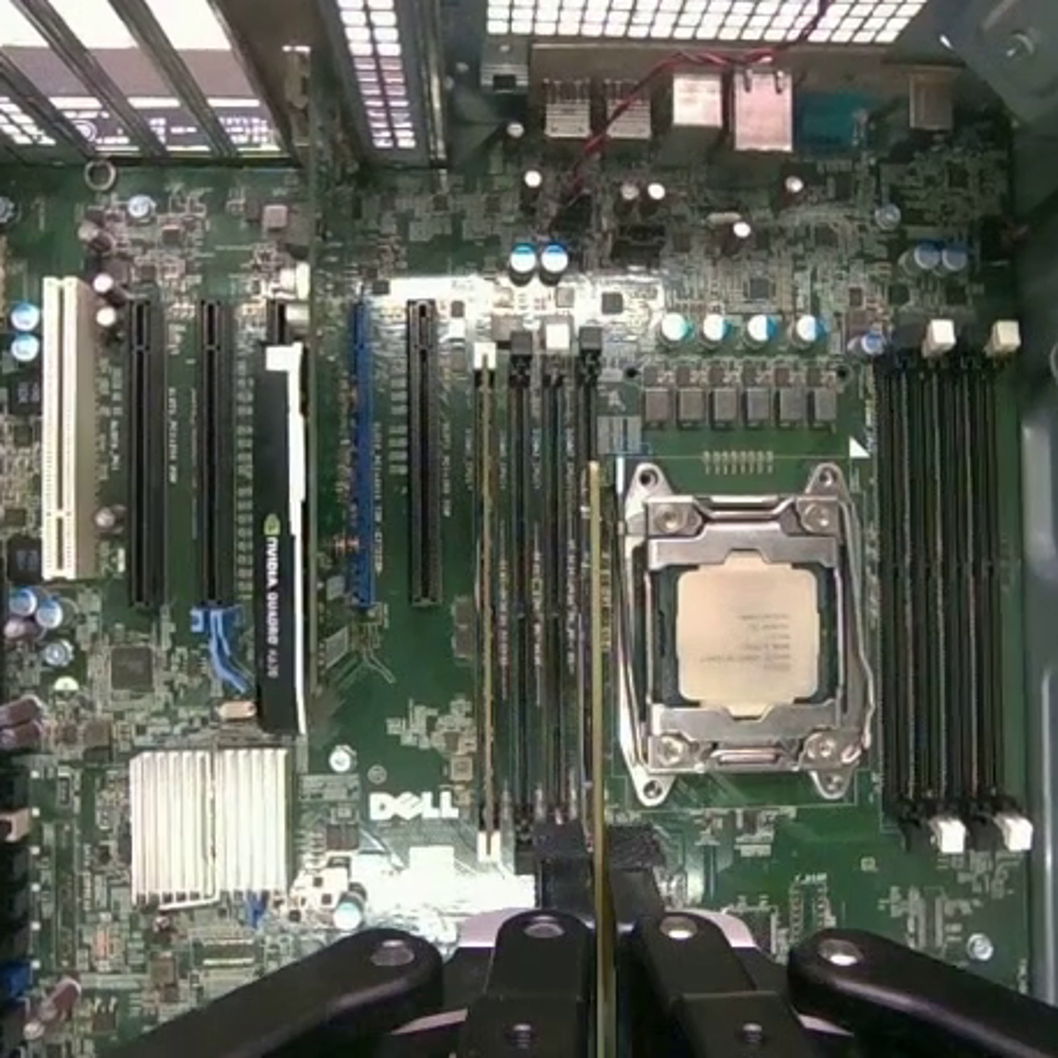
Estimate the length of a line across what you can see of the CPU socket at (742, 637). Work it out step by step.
Real size ≈ 8.2 cm
Edge pixels: (737, 497), (747, 770)
Apparent size = sqrt((747 - 737)^2 + (770 - 497)^2) = 273 px
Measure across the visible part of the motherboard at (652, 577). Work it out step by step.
Real size ≈ 30.4 cm
Edge pixels: (9, 614), (1019, 556)
Apparent size = sqrt((1019 - 9)^2 + (614 - 556)^2) = 1012 px
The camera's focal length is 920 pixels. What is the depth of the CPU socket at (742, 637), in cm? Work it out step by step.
Distance from the camera = focal length * real size / apparent size = 920 * 8.2 / 273 = 27.6 cm
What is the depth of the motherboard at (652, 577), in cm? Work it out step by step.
Distance from the camera = focal length * real size / apparent size = 920 * 30.4 / 1012 = 27.6 cm
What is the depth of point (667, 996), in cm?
9.9
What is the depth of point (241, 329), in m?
0.274
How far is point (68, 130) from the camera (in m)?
0.253
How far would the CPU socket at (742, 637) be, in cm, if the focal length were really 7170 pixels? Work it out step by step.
Distance from the camera = focal length * real size / apparent size = 7170 * 8.2 / 273 = 215.4 cm
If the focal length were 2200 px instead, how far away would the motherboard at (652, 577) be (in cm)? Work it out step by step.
Distance from the camera = focal length * real size / apparent size = 2200 * 30.4 / 1012 = 66.1 cm
